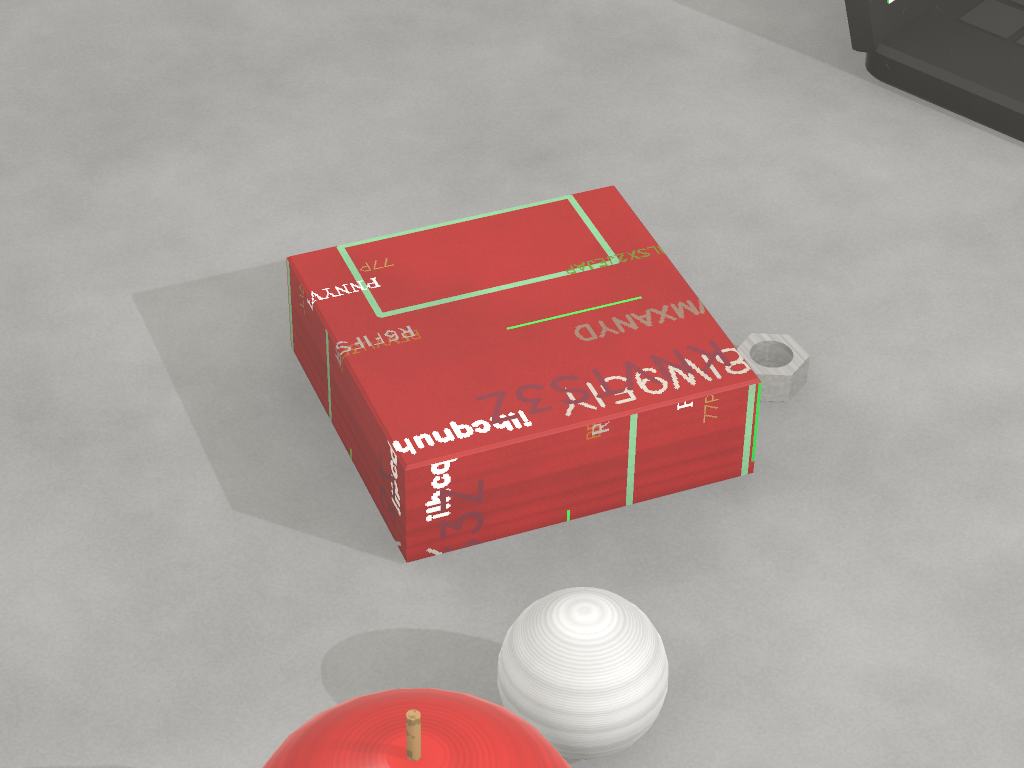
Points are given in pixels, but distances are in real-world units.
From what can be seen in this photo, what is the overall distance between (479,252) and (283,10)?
0.570 ft

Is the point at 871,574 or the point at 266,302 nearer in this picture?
the point at 871,574

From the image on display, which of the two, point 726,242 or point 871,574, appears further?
point 726,242

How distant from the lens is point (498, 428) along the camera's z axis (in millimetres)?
569

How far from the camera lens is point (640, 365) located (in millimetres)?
587

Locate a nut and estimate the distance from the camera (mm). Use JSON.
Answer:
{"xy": [776, 364], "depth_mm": 632}

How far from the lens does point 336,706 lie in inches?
18.44

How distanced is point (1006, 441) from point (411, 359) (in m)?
0.14

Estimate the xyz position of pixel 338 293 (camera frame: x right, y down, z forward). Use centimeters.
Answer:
(-4.1, -2.1, 60.7)

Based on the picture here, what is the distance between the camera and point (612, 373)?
0.58 metres

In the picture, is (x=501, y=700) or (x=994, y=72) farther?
(x=994, y=72)

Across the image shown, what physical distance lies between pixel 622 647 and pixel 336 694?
0.227 feet

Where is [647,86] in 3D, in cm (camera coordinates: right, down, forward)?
(3.9, -8.5, 73.3)

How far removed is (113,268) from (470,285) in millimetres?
106

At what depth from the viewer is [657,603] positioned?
0.57 metres

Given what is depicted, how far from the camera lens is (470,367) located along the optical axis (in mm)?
586

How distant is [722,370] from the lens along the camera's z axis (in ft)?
1.92

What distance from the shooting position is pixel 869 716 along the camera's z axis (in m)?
0.54
